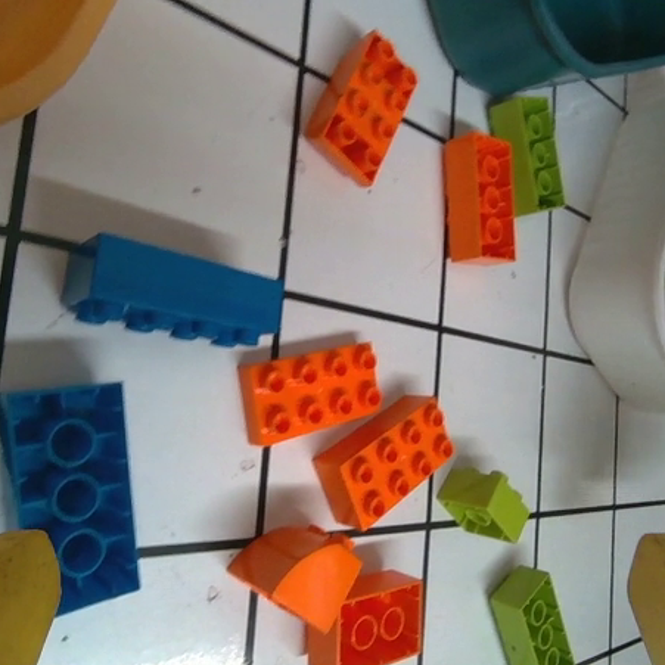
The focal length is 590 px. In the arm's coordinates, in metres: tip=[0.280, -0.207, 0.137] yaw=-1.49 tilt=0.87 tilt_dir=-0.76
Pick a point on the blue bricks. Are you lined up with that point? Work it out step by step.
Blue bricks: pixel (67, 485)
Spot straight below the gripper: (108, 482)
Gap right in the picture ≈ -0.011 m
Gap up in the picture ≈ 0.000 m
Picture right, in the arm's axes = (cos(yaw), sin(yaw)) = (cos(-1.49), sin(-1.49)) = (0.081, -0.997)
Picture up, in the arm's axes = (-sin(yaw), cos(yaw)) = (0.997, 0.081)
Move = gap right × picture right + gap up × picture up = -0.011 × (0.081, -0.997) + 0.000 × (0.997, 0.081) = (-0.001, 0.011) m
New position = tip + move = (0.280, -0.207) + (-0.001, 0.011) = (0.279, -0.196) m
Distance to move = √((-0.001)² + 0.011²) = 0.011 m
Lined up (within 0.02 m)? 0.011 < 0.02, so yes
